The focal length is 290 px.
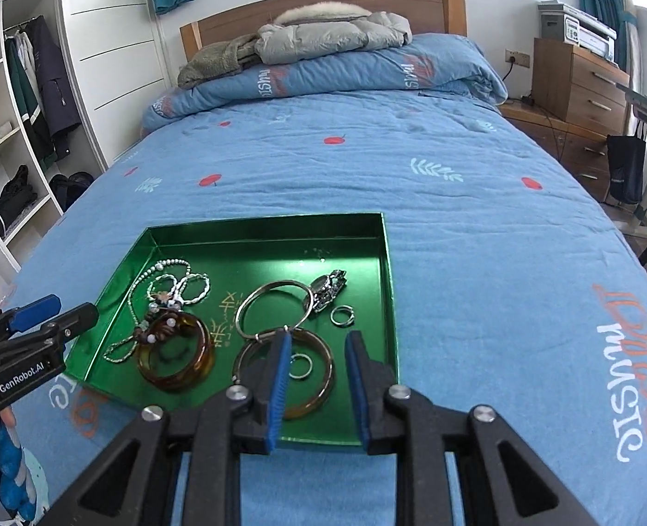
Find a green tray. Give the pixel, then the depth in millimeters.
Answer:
[266, 234], 312 millimeters

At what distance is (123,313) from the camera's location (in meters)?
0.26

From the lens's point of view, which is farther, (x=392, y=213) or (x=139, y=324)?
(x=392, y=213)

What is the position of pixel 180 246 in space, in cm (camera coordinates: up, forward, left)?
(2.2, 33.1, 18.3)

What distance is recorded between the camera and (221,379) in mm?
203

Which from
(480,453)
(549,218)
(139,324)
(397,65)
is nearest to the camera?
(480,453)

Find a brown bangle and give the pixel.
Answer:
[317, 368]

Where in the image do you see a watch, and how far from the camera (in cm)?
[326,287], 24.2 cm

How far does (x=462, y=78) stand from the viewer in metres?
0.80

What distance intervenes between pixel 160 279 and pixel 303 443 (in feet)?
0.81

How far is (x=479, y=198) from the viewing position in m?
0.35

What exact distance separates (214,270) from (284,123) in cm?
52.8

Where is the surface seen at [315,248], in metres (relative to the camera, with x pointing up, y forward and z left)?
(0.015, 0.300, 0.009)

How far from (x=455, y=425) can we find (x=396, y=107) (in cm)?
82.8

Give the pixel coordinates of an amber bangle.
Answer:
(174, 352)

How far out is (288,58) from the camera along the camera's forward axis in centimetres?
84.8

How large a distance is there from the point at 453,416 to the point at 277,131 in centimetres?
67.7

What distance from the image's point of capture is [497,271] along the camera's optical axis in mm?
252

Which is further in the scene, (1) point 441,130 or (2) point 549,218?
(1) point 441,130

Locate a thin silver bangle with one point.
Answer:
(271, 306)

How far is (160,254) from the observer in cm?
32.7

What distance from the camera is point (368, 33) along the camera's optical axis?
0.77 m
